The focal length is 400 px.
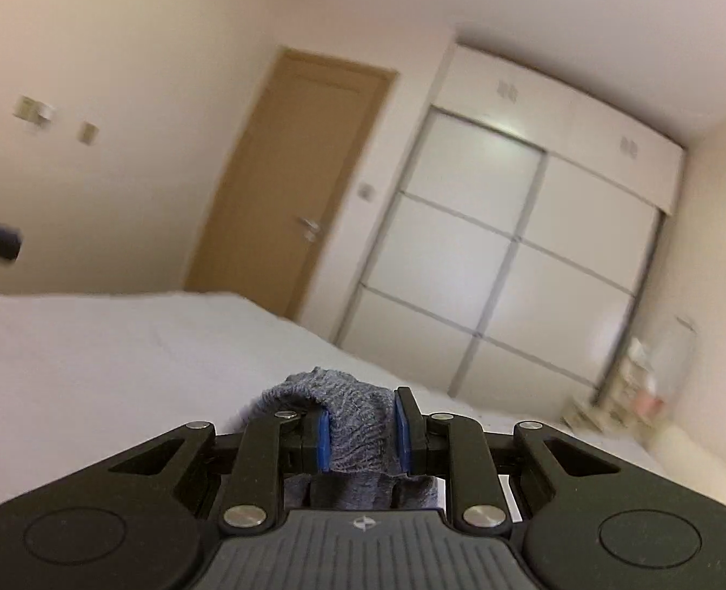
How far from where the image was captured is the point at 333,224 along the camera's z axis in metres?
2.586

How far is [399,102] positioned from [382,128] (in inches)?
8.75

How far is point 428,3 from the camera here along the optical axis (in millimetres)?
2176

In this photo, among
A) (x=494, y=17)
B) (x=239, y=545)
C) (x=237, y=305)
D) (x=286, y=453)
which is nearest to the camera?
(x=239, y=545)

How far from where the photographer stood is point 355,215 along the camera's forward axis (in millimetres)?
2503

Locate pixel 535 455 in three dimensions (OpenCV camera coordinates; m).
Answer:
(0.036, 0.033, 0.072)

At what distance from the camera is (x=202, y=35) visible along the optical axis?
6.210ft

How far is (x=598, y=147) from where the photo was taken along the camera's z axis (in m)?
2.138

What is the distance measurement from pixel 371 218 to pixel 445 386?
3.667 feet

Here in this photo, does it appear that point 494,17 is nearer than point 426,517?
No

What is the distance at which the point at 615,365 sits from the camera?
6.529 feet

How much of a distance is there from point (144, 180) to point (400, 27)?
6.714 ft

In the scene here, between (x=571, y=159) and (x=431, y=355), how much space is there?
1.517 metres

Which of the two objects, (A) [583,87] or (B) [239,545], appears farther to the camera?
(A) [583,87]

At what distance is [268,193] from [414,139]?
1077 millimetres

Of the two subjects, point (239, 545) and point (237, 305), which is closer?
point (239, 545)

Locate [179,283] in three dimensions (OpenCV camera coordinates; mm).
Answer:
(-1435, -96, 2912)

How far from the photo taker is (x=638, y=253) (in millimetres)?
2025

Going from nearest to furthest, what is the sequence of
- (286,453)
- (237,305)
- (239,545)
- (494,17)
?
(239,545) → (286,453) → (237,305) → (494,17)

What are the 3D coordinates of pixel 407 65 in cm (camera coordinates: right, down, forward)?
(30.7, -158.0, 242.3)

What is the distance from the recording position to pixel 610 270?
206.5cm

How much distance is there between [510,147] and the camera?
2.256 meters

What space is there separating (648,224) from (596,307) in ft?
2.189
